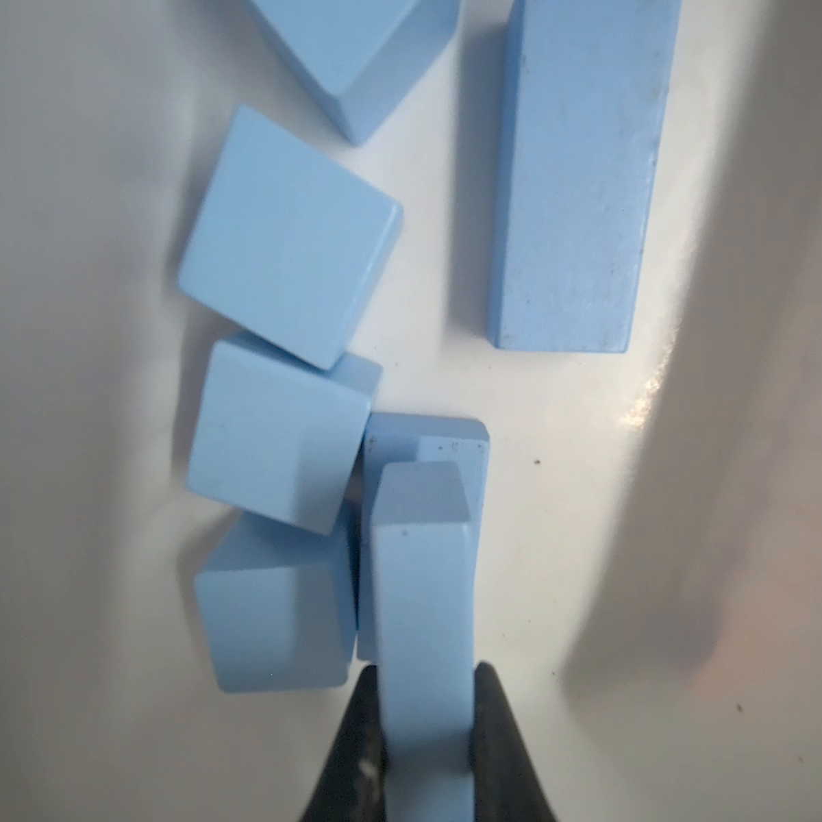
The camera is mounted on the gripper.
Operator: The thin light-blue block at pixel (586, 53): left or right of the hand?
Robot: Right.
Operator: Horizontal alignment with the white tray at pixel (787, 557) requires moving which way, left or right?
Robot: Right.
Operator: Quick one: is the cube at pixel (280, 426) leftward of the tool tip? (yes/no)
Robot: Yes.
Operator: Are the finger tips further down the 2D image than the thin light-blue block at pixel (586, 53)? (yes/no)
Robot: Yes.
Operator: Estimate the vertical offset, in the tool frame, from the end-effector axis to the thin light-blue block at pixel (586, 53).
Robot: Up 10.7 centimetres.
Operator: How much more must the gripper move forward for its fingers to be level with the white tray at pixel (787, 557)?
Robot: 2.4 centimetres.
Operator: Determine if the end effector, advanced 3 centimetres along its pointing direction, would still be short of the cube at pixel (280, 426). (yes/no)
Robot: No.
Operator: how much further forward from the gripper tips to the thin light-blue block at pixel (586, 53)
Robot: 4.1 centimetres.
